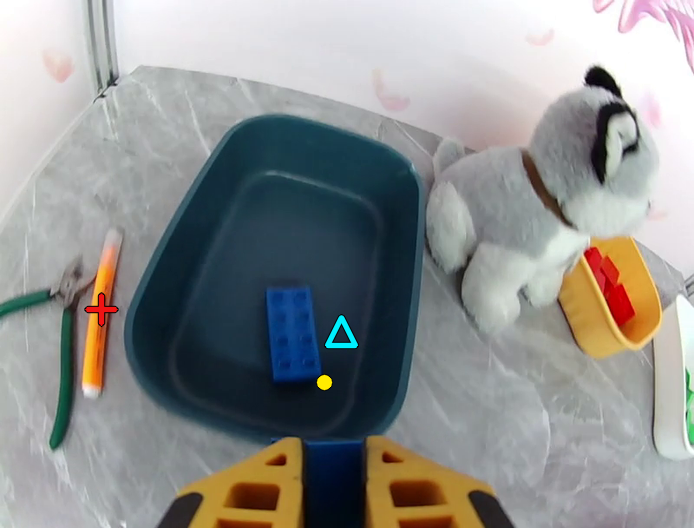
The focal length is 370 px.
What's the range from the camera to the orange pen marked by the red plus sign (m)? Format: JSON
{"estimate_m": 0.224}
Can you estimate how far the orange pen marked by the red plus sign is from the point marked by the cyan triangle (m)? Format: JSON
{"estimate_m": 0.183}
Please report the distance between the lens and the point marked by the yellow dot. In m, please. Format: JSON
{"estimate_m": 0.249}
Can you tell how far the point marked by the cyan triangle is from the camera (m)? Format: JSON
{"estimate_m": 0.271}
